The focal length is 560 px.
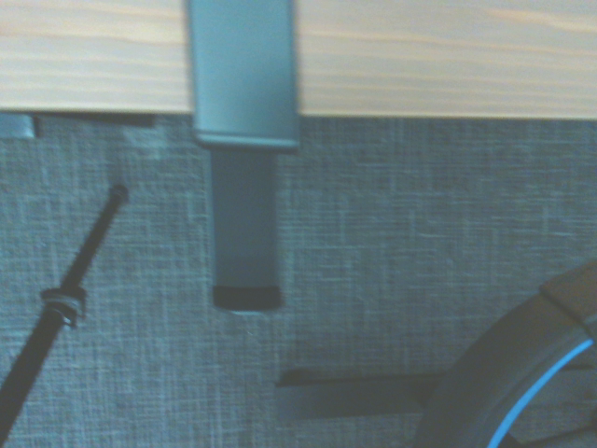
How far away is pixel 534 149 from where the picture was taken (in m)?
1.033

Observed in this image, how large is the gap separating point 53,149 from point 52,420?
1.520 feet

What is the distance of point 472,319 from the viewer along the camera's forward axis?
3.481ft

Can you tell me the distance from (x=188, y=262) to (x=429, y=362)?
482mm

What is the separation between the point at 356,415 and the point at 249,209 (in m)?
0.752

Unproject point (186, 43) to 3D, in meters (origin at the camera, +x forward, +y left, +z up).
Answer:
(0.211, 0.042, 0.065)

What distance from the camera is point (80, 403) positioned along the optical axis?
3.228 ft

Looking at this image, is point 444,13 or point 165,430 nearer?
point 444,13

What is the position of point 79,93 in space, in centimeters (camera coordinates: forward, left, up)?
(20.8, 8.0, 4.6)

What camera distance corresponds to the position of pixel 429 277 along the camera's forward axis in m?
1.038

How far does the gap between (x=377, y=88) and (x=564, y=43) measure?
0.083 meters

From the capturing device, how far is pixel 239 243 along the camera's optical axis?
323 mm

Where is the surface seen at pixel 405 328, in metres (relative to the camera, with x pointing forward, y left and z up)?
(1.045, -0.195, -0.201)

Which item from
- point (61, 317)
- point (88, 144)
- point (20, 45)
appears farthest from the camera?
point (88, 144)

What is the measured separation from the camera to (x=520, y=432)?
113.7 centimetres

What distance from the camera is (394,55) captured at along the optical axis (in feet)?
0.753

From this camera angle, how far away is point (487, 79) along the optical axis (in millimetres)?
236

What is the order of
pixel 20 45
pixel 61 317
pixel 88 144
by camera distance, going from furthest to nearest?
pixel 88 144, pixel 61 317, pixel 20 45

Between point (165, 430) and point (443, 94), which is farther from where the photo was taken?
point (165, 430)

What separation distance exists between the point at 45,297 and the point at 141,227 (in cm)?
37.8

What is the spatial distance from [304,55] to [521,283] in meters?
0.954

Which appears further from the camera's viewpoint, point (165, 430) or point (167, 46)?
point (165, 430)

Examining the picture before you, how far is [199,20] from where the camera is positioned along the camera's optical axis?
0.671ft
